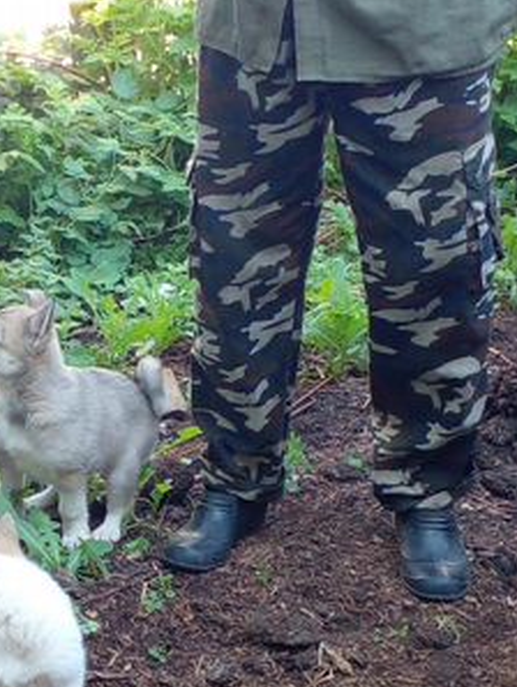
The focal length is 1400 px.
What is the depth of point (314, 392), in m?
5.242
